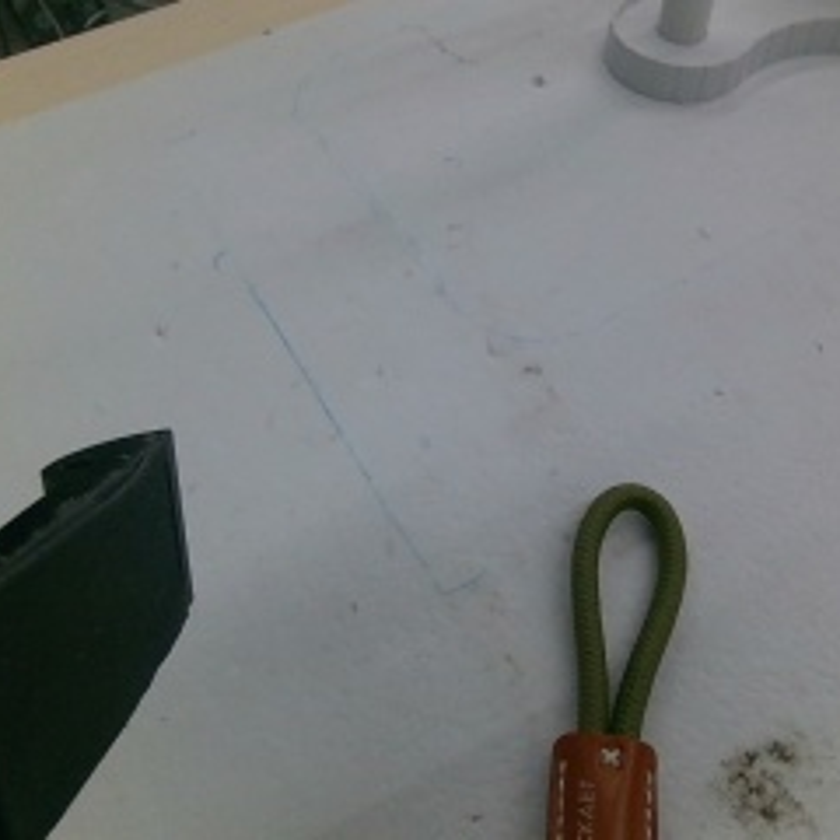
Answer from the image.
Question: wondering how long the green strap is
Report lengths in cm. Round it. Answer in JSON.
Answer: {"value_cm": 6}

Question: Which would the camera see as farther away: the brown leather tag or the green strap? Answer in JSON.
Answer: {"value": "green strap"}

